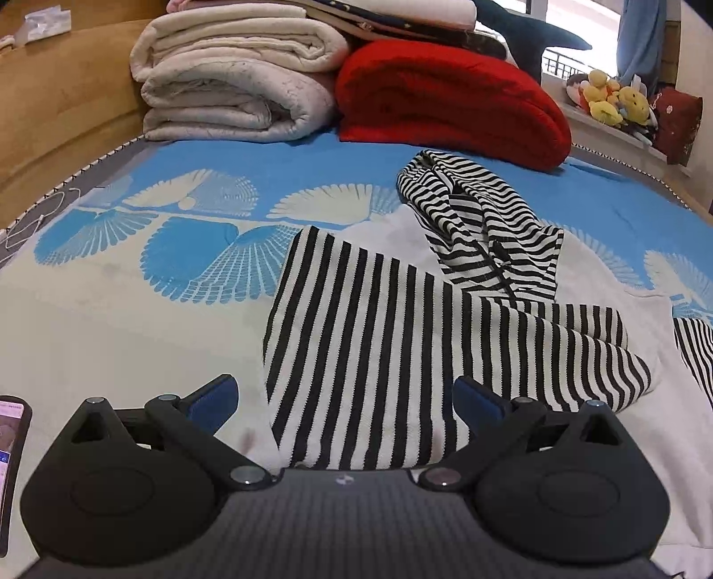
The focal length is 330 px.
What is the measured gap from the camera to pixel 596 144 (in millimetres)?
945

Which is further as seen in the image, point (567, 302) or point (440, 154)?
point (440, 154)

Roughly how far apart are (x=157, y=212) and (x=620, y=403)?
64.1cm

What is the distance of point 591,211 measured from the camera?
0.539 meters

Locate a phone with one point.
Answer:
(11,467)

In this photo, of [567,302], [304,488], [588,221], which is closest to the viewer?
[304,488]

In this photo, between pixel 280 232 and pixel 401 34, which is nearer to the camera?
pixel 280 232

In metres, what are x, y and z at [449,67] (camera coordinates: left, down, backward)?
(-0.214, -0.488, -0.550)

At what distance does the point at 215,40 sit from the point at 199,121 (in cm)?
23.4

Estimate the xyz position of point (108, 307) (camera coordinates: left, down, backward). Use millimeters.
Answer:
(270, 11, -299)

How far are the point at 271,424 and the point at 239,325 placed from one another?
112 millimetres

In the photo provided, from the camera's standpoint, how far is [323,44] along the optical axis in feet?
2.012

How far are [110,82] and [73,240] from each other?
0.605 m

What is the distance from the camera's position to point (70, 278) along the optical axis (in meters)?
0.332

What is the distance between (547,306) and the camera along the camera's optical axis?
0.289m

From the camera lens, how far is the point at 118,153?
2.278ft

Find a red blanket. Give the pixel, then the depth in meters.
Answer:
(450,102), 0.613 meters

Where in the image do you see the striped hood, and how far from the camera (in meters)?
[481,223], 0.406 meters

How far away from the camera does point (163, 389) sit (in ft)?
0.778

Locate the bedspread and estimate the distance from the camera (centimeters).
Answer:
(133, 311), 29.9 centimeters

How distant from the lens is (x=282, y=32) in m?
0.593
